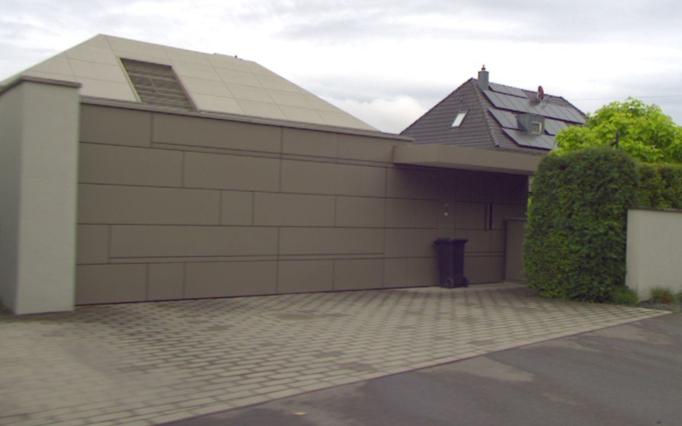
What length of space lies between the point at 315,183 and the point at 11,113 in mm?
4643

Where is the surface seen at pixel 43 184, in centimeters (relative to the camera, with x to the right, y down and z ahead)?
(-369, -33, 855)

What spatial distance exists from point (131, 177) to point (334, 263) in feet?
12.2

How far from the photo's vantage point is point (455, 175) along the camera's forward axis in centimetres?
1336

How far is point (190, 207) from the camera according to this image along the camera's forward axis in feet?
33.3

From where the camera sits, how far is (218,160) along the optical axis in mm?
10413

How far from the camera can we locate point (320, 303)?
9.82 m

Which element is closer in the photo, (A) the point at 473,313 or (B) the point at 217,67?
(A) the point at 473,313

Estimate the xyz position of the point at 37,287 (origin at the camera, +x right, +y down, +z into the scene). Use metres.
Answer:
(-3.76, 0.88, 8.54)

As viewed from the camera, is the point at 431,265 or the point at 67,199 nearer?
the point at 67,199

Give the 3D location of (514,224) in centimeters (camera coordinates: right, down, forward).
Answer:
(359, 24, 1403)

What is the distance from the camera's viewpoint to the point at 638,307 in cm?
930

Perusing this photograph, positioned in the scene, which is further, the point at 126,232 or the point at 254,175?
the point at 254,175

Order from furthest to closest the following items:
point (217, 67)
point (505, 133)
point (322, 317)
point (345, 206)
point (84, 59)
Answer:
1. point (505, 133)
2. point (217, 67)
3. point (84, 59)
4. point (345, 206)
5. point (322, 317)

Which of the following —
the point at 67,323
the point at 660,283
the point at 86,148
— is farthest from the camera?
the point at 660,283

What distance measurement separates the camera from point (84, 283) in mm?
9304

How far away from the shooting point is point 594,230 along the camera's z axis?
34.2 ft

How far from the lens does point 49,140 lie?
8.58 meters

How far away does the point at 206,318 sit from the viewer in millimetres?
8230

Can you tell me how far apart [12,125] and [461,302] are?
21.5 feet

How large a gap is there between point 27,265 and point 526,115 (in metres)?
34.4

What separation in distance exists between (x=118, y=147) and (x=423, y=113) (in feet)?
112

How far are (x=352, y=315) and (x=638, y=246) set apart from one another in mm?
4757
